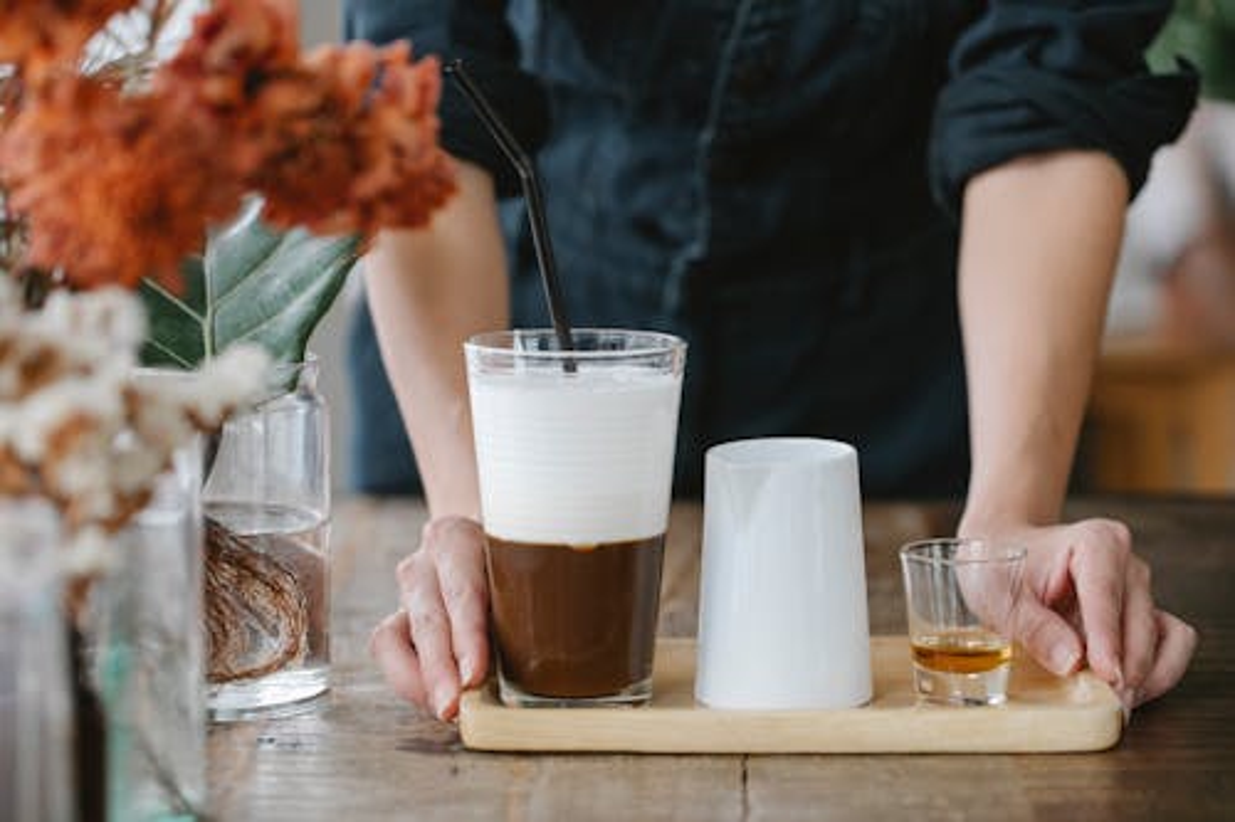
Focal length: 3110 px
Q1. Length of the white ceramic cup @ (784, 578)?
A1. roughly 0.1 meters

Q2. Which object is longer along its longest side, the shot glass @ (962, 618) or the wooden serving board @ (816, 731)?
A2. the wooden serving board

